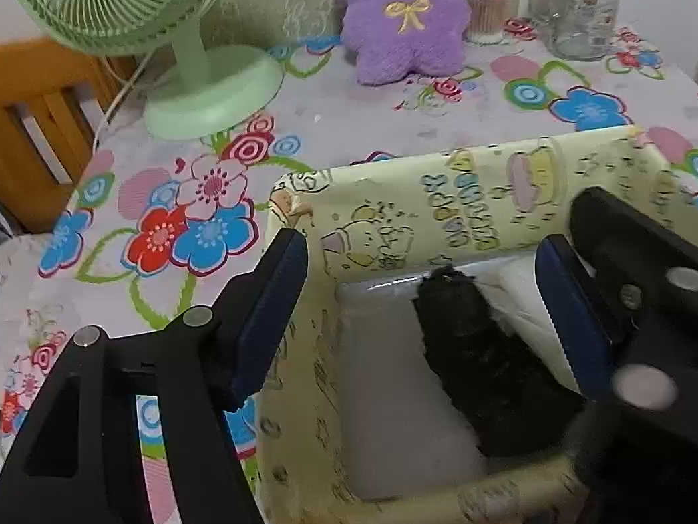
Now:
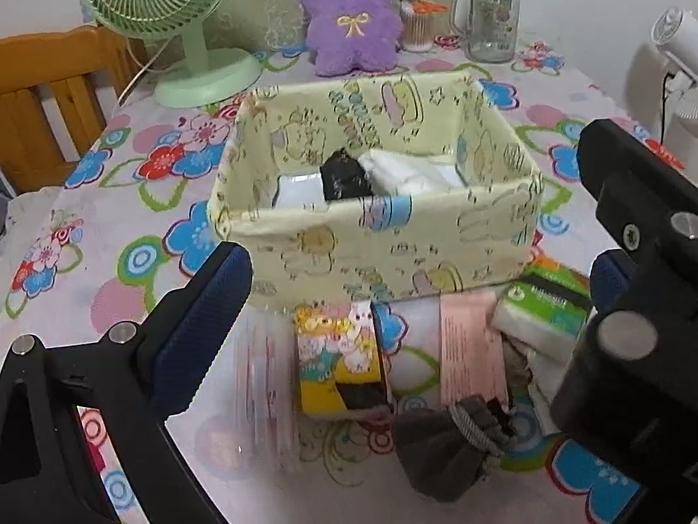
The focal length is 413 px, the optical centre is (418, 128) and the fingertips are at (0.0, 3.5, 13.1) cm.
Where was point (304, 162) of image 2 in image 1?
[377, 269]
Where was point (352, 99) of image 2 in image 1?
[460, 183]
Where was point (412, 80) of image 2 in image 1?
[556, 146]
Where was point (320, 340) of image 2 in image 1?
out of view
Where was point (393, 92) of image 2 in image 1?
[527, 167]
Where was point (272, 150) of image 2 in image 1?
[325, 259]
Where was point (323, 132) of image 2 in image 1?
[409, 232]
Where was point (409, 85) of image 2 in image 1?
[552, 155]
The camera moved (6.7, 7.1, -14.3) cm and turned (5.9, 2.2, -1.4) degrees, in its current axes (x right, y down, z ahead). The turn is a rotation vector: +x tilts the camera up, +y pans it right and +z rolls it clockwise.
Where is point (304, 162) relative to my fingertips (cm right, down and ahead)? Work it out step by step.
Match in image 1: (377, 269)
Lens distortion: small
Corrected for the turn = (377, 269) rotated by (-5.9, -2.2, 1.4) degrees = (355, 318)
Disparity in y = 318 - 162 = 156 px
Pixels from centre = 318 - 128 = 190 px
Depth = (focal length · move down - pixels from centre · move ahead) / disparity = (413 · 7.1 - 190 · (-14.3)) / 156 = (2932.3 - (-2717)) / 156 = 5649.3 / 156 = 36.2 cm
Right of the camera ≈ -10.2 cm
Down from the camera ≈ 3.1 cm
Offset = (right, down, depth) - fingertips = (-10.2, 3.1, 36.2) - (0.0, 3.5, 13.1) = (-10.2, -0.4, 23.1) cm
Would closing now pinch that exact spot? no
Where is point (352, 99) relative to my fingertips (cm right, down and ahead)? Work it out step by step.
Match in image 1: (460, 183)
Lens distortion: small
Corrected for the turn = (460, 183) rotated by (-5.9, -2.2, 1.4) degrees = (443, 228)
Disparity in y = 228 - 99 = 129 px
Pixels from centre = 228 - 128 = 100 px
Depth = (focal length · move down - pixels from centre · move ahead) / disparity = (413 · 7.1 - 100 · (-14.3)) / 129 = (2932.3 - (-1430)) / 129 = 4362.3 / 129 = 33.8 cm
Right of the camera = (x - centre x) · depth / focal length = (352 - 418) · 33.8 / 413 = -5.4 cm
Down from the camera = (y - centre y) · depth / focal length = (99 - 128) · 33.8 / 413 = -2.4 cm
Offset = (right, down, depth) - fingertips = (-5.4, -2.4, 33.8) - (0.0, 3.5, 13.1) = (-5.4, -5.9, 20.7) cm
Would closing now pinch that exact spot? no
